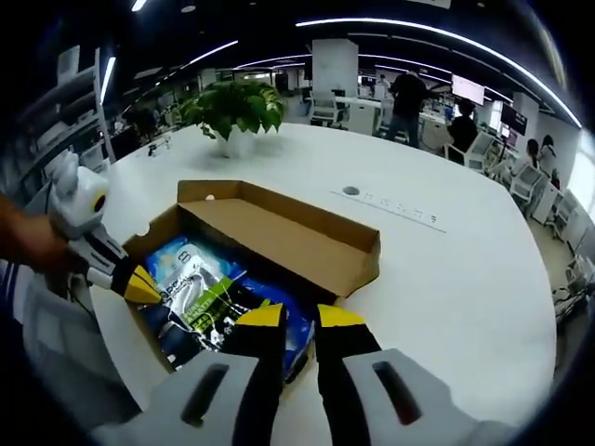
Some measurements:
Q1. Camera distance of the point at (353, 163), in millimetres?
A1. 605 millimetres.

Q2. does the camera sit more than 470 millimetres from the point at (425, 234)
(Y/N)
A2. N.

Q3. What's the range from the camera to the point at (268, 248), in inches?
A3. 9 inches.

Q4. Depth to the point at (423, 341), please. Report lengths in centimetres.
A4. 18 centimetres.

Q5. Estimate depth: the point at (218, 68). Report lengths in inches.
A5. 191 inches.

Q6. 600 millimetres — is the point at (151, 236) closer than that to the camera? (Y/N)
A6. Y.

